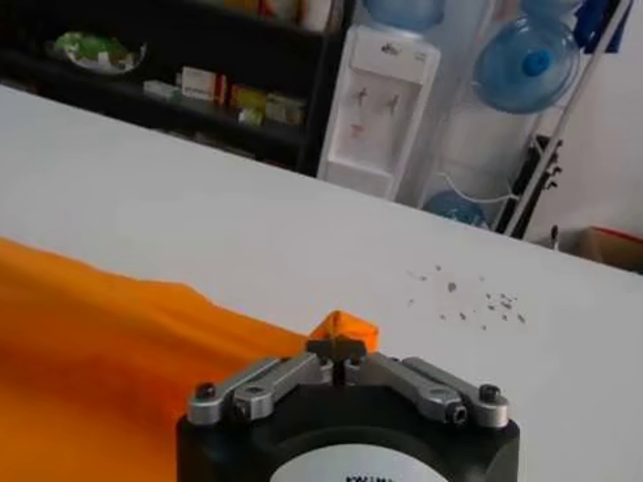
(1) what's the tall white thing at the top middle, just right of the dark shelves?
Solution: it's a water dispenser.
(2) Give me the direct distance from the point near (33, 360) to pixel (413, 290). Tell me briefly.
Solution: Roughly 31.3 centimetres.
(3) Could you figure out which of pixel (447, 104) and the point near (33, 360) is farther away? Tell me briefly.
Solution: Looks like pixel (447, 104).
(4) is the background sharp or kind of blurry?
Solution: the background looks soft and a bit blurry.
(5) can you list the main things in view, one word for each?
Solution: gripper, fabric, table, shelves, dispenser, bottles, boxes
